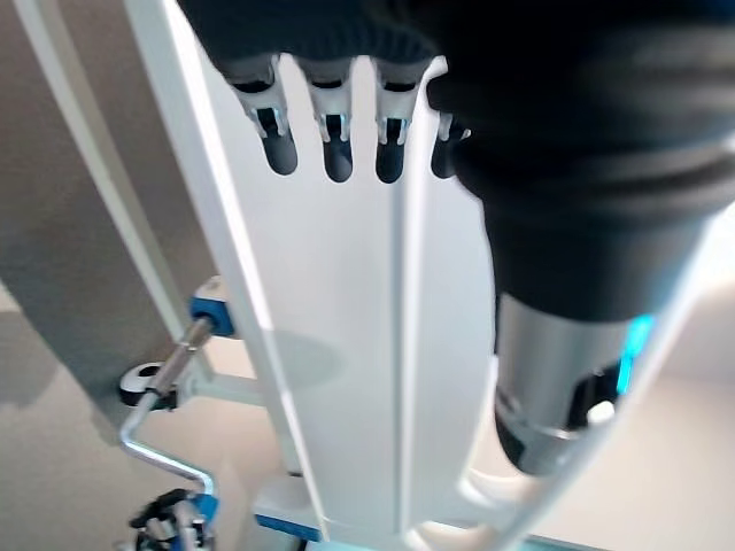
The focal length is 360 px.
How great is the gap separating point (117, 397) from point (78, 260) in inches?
9.87

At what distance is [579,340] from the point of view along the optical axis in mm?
65

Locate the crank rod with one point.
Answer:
[164,460]

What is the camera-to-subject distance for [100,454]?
618mm

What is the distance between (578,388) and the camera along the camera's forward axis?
7.1 cm

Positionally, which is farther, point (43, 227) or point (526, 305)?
point (43, 227)

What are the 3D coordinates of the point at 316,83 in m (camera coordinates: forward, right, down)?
(0.129, -0.021, -0.077)

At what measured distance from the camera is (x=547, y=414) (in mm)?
78

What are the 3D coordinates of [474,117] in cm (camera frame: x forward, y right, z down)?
(5.7, 1.6, -2.8)

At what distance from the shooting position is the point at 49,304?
20.43 inches

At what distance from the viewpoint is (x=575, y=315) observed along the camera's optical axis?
62 millimetres

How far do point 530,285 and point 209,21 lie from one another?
8.0 cm

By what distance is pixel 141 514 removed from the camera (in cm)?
30.6

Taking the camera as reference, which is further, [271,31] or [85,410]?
[85,410]

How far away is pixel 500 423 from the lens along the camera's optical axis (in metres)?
0.091

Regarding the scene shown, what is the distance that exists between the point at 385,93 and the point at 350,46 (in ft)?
0.237

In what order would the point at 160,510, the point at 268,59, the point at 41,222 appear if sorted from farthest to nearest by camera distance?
the point at 41,222, the point at 160,510, the point at 268,59
